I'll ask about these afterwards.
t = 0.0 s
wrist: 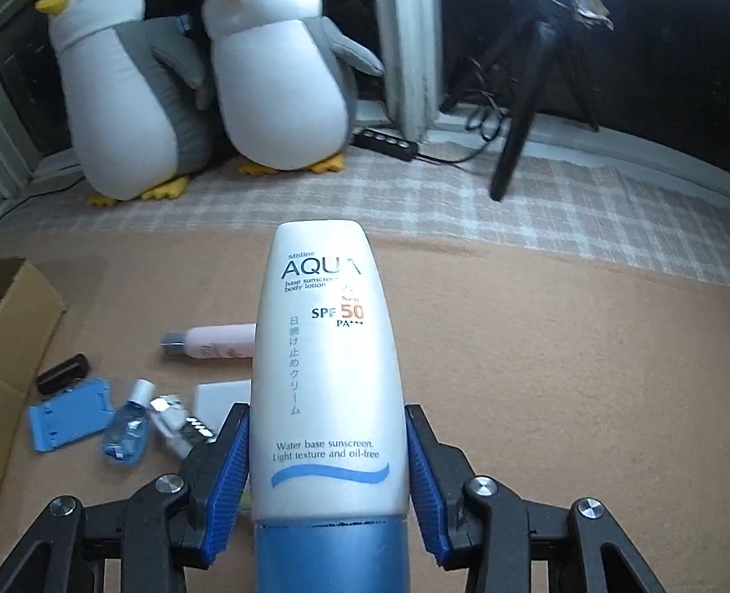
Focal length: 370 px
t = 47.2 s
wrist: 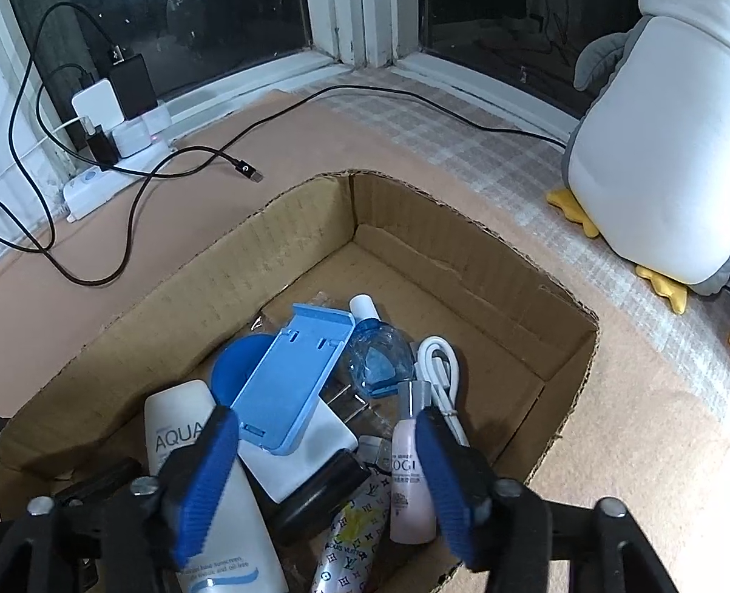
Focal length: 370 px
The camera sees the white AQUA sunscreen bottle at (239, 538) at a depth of 12.1 centimeters.
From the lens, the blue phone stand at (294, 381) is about 16.7 centimeters away.
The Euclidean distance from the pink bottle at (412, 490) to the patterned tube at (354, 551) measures 3.8 centimeters.
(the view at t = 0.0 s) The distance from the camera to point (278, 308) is 11.6 centimeters.
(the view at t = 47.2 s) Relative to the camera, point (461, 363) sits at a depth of 19.7 centimeters.
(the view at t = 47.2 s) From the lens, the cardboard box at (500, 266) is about 17.7 centimeters away.
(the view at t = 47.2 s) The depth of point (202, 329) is 19.0 centimeters.
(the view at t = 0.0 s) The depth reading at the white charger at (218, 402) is 18.2 centimeters.
